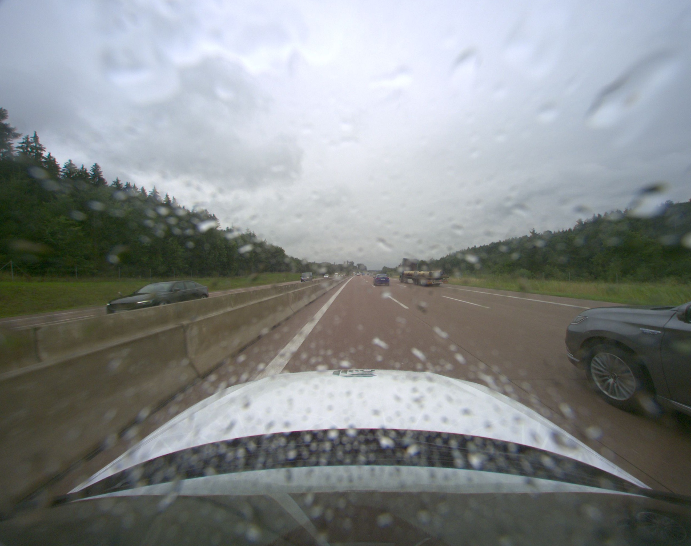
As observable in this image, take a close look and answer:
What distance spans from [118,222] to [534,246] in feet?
282

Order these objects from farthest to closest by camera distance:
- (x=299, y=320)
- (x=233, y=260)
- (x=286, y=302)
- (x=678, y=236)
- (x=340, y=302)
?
(x=233, y=260)
(x=678, y=236)
(x=340, y=302)
(x=286, y=302)
(x=299, y=320)

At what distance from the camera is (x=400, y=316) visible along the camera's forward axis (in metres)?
9.08

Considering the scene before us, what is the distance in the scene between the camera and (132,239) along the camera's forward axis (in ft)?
131

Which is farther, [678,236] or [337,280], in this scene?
[678,236]

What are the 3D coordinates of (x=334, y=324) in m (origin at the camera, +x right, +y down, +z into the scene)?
(-0.47, 1.58, 7.86)

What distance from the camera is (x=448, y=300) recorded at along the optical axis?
46.9 feet

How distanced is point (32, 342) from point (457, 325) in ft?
28.4

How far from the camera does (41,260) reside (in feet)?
96.8

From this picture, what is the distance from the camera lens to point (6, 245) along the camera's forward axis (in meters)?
26.8

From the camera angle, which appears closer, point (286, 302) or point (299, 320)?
point (299, 320)

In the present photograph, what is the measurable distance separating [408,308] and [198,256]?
196 feet

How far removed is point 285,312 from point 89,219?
45.0 meters

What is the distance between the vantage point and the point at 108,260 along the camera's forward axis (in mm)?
37665

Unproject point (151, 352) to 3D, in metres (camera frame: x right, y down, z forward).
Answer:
(-2.43, 0.98, 3.15)

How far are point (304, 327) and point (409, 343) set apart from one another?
309cm

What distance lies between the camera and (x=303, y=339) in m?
6.07

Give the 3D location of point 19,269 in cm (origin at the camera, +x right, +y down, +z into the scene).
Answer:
(-3477, -19, 2716)

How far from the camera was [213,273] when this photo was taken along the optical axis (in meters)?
61.1

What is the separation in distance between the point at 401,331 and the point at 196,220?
2501 inches

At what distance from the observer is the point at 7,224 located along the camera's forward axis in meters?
27.4

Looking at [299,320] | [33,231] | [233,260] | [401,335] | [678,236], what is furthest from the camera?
[233,260]

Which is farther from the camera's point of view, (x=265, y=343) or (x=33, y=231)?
(x=33, y=231)
